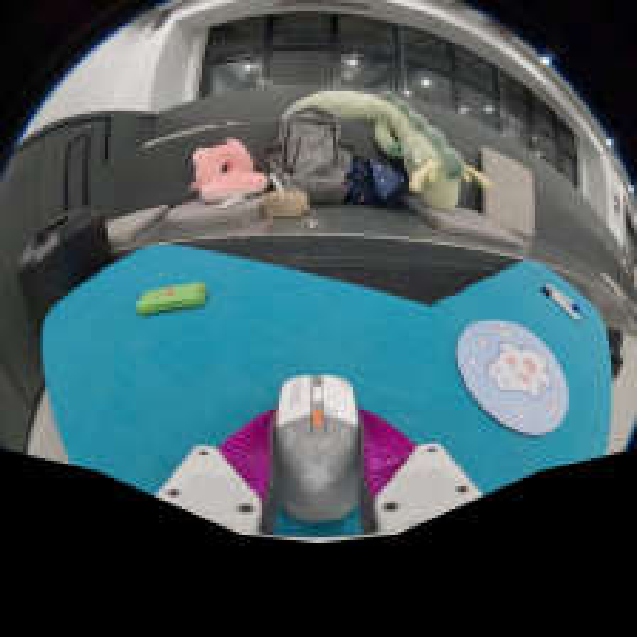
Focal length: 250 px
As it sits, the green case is 2.1 centimetres tall.
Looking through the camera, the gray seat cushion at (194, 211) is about 73.3 centimetres away.
